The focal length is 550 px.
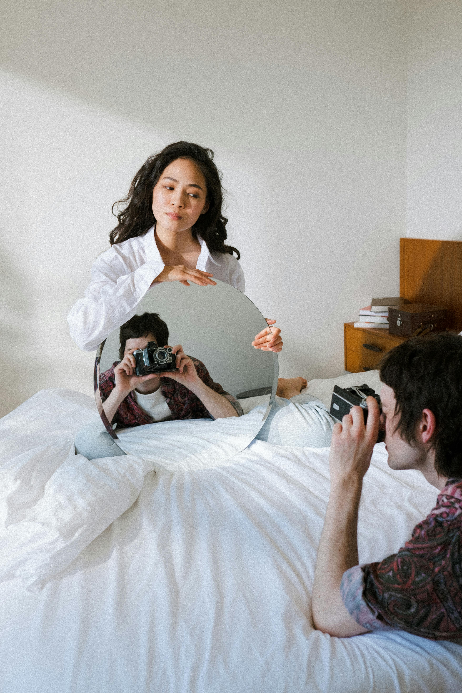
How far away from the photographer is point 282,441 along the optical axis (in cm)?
165

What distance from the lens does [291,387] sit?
76.6 inches

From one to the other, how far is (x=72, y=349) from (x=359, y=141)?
1863 millimetres

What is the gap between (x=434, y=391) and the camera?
0.93 meters

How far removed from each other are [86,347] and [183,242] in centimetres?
44

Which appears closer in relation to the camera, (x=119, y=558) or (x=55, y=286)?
(x=119, y=558)

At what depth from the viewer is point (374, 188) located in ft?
9.94

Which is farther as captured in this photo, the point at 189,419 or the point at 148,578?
the point at 189,419

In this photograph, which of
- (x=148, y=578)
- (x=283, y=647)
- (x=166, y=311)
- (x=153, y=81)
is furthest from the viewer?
(x=153, y=81)

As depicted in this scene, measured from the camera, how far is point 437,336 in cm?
100

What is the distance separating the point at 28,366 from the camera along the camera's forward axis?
2768mm

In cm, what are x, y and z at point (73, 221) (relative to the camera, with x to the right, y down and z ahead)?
(-75, -60, 265)

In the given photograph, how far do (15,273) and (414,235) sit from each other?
2.12 meters

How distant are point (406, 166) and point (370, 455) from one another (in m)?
2.49

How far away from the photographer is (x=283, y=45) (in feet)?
9.06

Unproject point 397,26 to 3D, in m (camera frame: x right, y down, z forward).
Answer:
(0.87, -1.68, 2.91)

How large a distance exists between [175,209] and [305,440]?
0.78 metres

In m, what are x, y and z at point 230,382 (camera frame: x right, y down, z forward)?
(0.00, 0.10, 1.54)

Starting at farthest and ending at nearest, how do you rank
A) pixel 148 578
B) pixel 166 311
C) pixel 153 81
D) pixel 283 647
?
1. pixel 153 81
2. pixel 166 311
3. pixel 148 578
4. pixel 283 647

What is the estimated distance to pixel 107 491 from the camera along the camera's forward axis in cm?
123

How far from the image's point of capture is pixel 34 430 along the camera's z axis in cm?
180

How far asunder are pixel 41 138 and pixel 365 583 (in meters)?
2.41

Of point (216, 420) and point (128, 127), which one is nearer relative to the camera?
point (216, 420)
